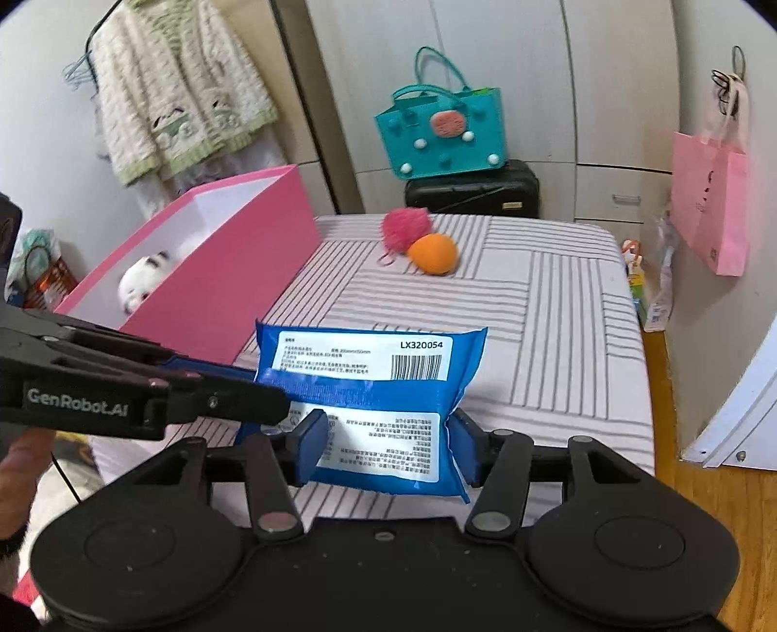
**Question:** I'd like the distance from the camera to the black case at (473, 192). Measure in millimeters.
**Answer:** 837mm or so.

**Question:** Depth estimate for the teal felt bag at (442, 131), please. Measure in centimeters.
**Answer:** It's roughly 76.4cm from the lens.

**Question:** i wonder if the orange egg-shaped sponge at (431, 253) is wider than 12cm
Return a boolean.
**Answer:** False

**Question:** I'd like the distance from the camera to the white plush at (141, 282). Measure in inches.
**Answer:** Depth: 13.8in.

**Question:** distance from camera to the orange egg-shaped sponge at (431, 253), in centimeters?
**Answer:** Somewhere near 34.3cm.

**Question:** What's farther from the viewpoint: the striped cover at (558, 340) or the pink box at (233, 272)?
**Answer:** I think the pink box.

